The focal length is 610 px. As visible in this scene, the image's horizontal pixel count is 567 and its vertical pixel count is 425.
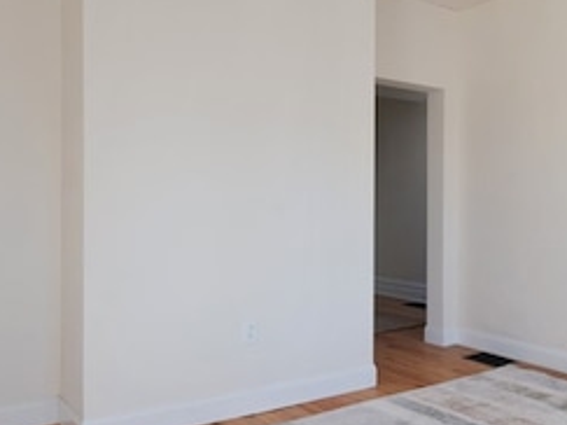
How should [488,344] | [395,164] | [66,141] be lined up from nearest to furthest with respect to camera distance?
[66,141] < [488,344] < [395,164]

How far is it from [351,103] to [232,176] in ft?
3.07

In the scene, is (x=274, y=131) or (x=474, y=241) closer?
(x=274, y=131)

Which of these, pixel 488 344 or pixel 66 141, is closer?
pixel 66 141

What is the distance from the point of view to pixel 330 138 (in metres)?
3.78

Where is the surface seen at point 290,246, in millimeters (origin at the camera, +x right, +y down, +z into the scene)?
(80, 196, 3668)

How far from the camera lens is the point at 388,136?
7546 mm

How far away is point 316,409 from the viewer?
138 inches

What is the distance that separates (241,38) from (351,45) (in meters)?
0.75

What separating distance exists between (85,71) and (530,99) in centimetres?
299

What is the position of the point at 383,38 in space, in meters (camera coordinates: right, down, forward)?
(0.80, -1.33, 4.60)

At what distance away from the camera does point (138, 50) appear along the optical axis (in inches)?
126

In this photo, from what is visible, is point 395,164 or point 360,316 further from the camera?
point 395,164

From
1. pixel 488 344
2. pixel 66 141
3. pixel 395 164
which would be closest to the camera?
pixel 66 141

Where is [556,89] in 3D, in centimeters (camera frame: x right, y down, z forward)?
(197, -88, 408)

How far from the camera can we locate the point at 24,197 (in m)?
3.42

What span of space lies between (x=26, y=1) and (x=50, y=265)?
4.44 ft

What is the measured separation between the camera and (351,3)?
12.5 ft

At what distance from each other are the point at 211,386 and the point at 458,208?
2.56 metres

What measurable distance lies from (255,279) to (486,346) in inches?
85.3

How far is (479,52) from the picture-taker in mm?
4717

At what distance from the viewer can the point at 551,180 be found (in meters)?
4.12

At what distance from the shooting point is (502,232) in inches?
178
